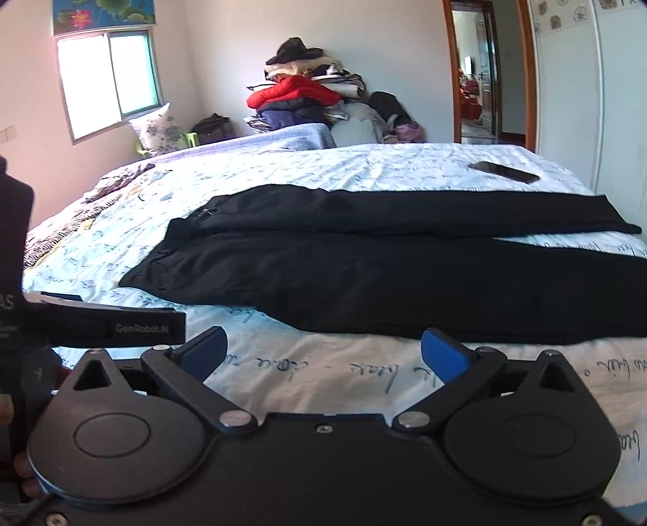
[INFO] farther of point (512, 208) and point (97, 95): Point (97, 95)
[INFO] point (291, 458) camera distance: 46 millimeters
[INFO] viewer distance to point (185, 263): 372 millimeters
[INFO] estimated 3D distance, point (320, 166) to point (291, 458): 717 millimeters
